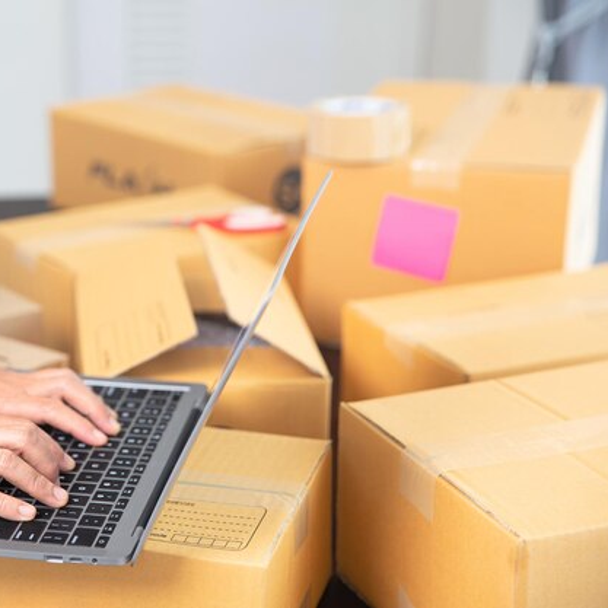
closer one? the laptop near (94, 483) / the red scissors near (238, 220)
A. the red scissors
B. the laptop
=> B.
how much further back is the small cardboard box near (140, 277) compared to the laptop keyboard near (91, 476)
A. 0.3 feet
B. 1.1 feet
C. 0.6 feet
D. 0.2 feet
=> B.
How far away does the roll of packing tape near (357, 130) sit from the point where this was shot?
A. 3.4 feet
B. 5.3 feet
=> B.
